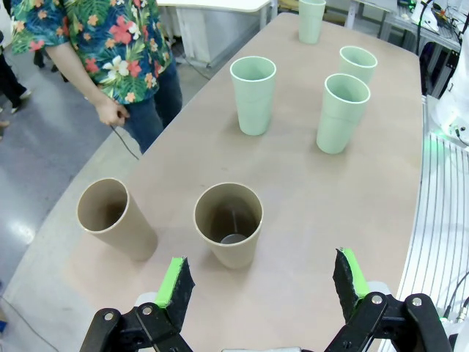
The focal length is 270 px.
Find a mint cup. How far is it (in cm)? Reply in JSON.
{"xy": [253, 72], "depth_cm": 51.7}
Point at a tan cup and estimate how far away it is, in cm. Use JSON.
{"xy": [110, 214], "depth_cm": 39.5}
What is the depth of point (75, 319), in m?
1.161
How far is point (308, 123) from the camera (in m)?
0.607
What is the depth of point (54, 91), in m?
2.324
